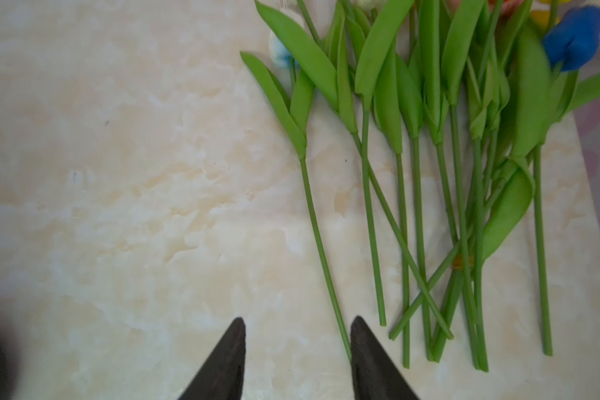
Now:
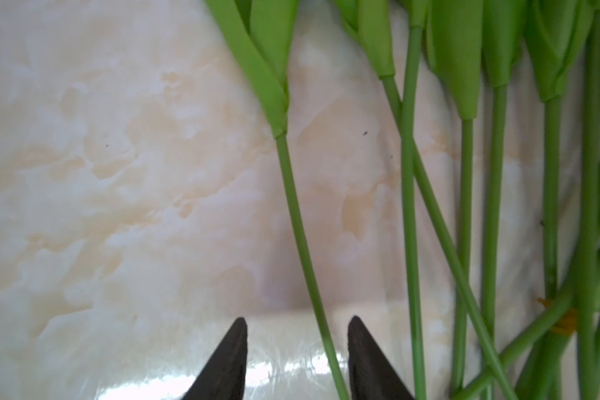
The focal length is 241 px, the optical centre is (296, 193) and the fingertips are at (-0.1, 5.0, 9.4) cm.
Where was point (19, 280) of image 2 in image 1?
[162, 230]
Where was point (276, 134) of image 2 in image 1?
[300, 158]
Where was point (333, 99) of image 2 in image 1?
[329, 143]
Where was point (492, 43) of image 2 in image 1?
[408, 118]
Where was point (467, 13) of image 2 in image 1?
[390, 104]
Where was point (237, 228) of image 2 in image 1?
[277, 207]
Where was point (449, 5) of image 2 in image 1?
[382, 100]
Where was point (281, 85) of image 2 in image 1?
[304, 135]
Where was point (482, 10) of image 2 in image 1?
[401, 102]
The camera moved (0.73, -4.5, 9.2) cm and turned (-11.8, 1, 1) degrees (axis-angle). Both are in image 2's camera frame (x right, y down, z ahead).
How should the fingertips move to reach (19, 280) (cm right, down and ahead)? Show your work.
Same point in image 1: (162, 230)
Lens distortion: small
Corrected for the turn = (162, 230) rotated by (11.8, -1, -1) degrees = (158, 183)
Shift in x = 158 − 19 = 139 px
Pixels from centre = 158 − 296 = -138 px
Depth = (focal length × move right − pixels from centre × move ahead) / shift = (241 × 0.73 − (-138) × 9.2) / 139 = (175.93 − (-1269.6)) / 139 = 1445.53 / 139 = 10.4 cm
Right of the camera ≈ -12.0 cm
Down from the camera ≈ 3.5 cm
Offset = (right, down, depth) − fingertips = (-12.0, 3.5, 10.4) − (-0.1, 5.0, 9.4) = (-11.9, -1.5, 1.0) cm
Would closing now pinch that exact spot? no
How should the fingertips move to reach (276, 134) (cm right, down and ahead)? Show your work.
Same point in image 1: (300, 158)
Lens distortion: small, but non-square pixels can throw off triangulation
Estimated depth ≈ 10.3 cm
Right of the camera = (x − centre x) × depth / focal length = (276 − 296) × 10.3 / 241 = -0.9 cm
Down from the camera = (y − centre y) × depth / focal length = (134 − 193) × 10.3 / 241 = -2.5 cm
Offset = (right, down, depth) − fingertips = (-0.9, -2.5, 10.3) − (-0.1, 5.0, 9.4) = (-0.8, -7.5, 0.9) cm
Would closing now pinch that exact spot? no
